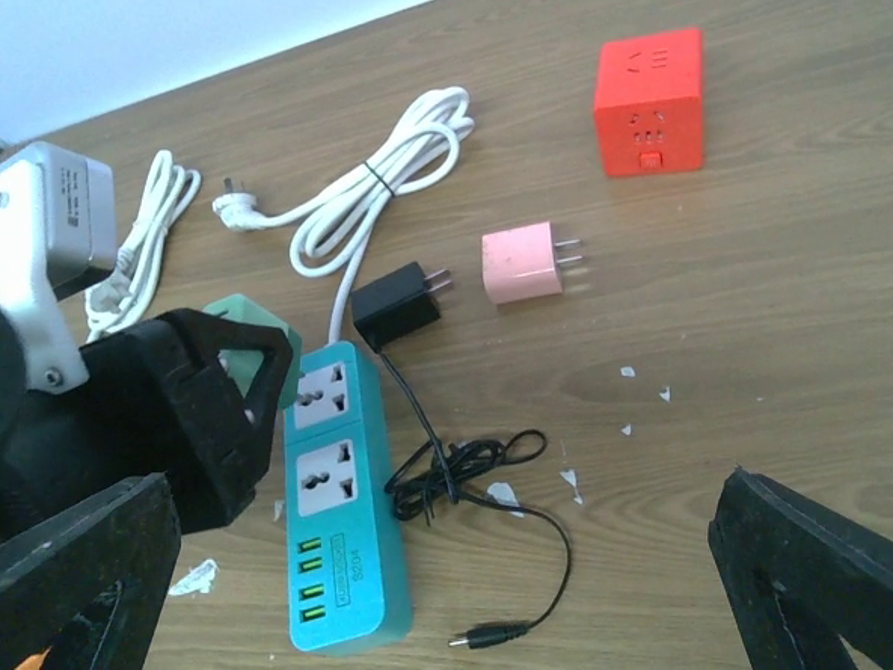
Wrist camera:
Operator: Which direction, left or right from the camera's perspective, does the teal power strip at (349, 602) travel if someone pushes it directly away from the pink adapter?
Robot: Left
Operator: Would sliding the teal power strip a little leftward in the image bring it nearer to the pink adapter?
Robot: No
